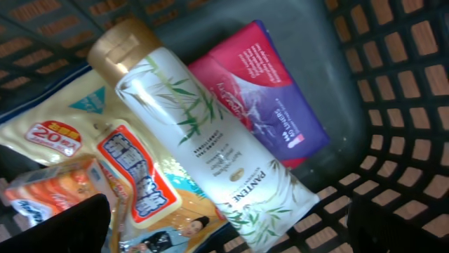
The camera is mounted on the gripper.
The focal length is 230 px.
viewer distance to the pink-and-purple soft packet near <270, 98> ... 19.6 cm
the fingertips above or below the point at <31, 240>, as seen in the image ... above
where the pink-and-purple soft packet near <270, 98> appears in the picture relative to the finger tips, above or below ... above
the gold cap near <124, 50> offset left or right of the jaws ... 6.3 cm to the left
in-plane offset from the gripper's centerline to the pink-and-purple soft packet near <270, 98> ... 3.9 cm to the right, 0.8 cm up
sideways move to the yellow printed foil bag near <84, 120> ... 11.9 cm to the left
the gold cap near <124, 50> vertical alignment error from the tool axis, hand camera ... 5.2 cm up
